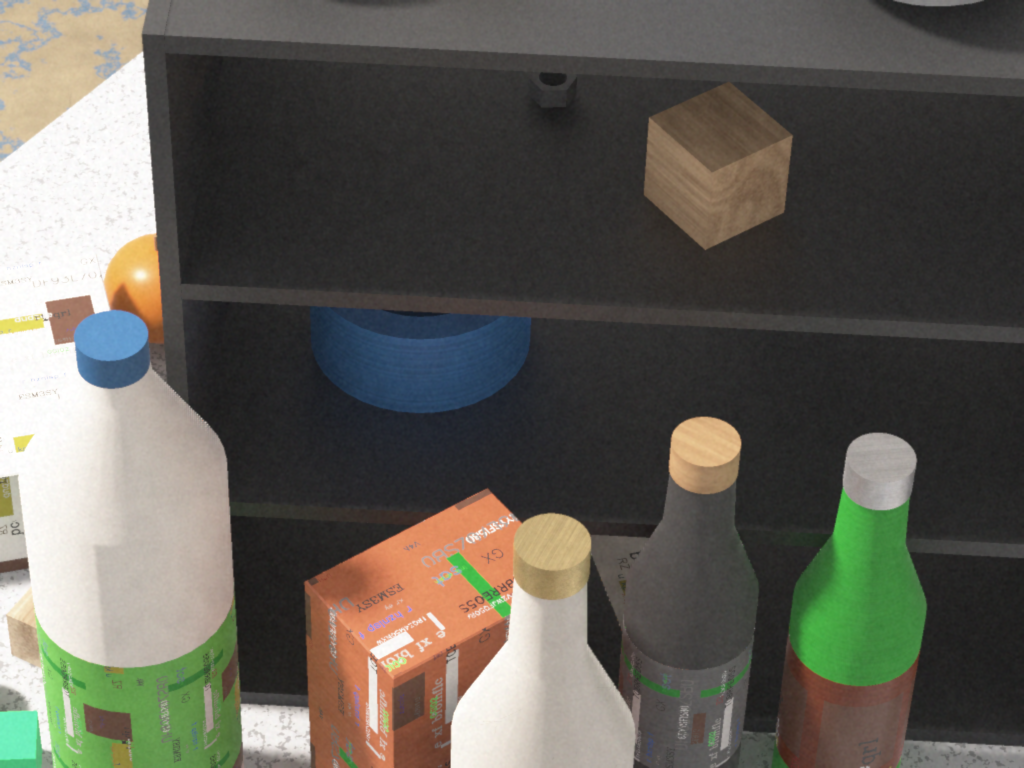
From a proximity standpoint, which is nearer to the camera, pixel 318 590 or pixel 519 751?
pixel 519 751

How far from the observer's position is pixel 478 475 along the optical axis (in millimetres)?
1473

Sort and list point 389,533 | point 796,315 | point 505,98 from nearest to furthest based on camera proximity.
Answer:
point 796,315 < point 505,98 < point 389,533

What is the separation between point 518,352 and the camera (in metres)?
1.514

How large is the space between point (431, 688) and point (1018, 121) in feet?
1.242

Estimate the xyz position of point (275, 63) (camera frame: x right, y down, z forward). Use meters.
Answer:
(-0.110, -0.149, 1.473)

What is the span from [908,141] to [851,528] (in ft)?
0.613

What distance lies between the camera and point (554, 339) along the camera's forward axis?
154.0 cm

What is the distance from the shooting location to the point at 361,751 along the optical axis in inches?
55.16

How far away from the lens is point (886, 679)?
1426mm

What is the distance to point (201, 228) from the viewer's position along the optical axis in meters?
1.389

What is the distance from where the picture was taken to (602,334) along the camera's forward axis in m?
1.543

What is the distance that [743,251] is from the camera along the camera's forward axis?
4.550ft

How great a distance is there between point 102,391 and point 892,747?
41.9cm

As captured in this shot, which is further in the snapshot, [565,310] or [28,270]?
[28,270]

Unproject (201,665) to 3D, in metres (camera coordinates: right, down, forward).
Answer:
(-0.136, 0.123, 1.390)
